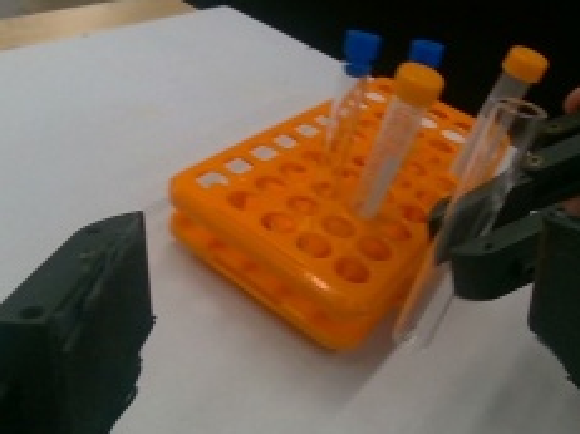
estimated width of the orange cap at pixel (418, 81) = 21 millimeters
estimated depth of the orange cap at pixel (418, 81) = 235 millimeters
